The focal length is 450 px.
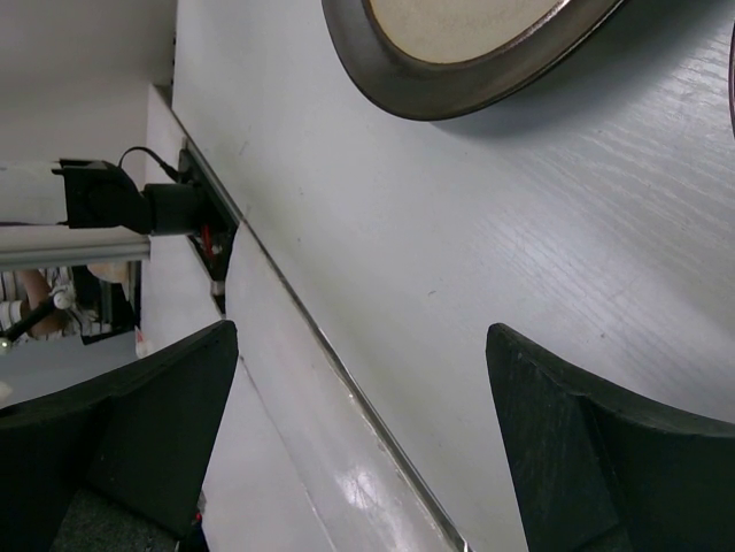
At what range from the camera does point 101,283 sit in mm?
1368

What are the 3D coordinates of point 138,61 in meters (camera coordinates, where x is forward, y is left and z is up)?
(0.673, 0.362, 0.319)

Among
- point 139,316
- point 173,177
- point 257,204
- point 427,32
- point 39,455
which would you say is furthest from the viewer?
point 139,316

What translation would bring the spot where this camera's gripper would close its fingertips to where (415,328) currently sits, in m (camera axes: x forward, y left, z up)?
(0.128, -0.029, -0.015)

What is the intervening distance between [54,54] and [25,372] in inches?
71.09

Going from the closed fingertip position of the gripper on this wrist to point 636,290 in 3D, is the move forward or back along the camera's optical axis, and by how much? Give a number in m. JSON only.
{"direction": "forward", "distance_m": 0.023}

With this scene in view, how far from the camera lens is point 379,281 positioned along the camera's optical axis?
300mm

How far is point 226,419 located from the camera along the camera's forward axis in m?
0.591

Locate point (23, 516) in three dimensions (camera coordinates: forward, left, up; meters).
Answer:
(0.063, 0.050, -0.034)

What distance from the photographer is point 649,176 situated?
16.4 cm

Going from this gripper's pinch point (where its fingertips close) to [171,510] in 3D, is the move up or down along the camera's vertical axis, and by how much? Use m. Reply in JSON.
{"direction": "down", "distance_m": 0.036}

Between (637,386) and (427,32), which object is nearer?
(637,386)

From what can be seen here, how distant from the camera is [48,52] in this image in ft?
2.018

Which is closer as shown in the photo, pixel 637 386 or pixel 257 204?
pixel 637 386

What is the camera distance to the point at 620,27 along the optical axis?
6.57 inches

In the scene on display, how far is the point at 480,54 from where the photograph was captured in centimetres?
19.6

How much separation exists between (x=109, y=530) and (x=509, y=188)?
0.634 feet

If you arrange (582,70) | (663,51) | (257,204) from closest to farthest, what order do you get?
(663,51)
(582,70)
(257,204)

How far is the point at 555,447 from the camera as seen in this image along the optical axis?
0.297ft

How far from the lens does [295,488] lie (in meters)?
0.438

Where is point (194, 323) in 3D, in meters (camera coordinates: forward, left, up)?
(0.658, 0.268, -0.075)

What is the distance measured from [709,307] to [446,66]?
146 millimetres

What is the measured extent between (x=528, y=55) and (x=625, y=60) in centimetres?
3.7

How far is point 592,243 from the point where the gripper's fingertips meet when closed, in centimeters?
10.5

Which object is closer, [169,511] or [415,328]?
[169,511]

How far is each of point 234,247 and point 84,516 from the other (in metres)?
0.432

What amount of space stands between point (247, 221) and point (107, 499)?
0.409 meters
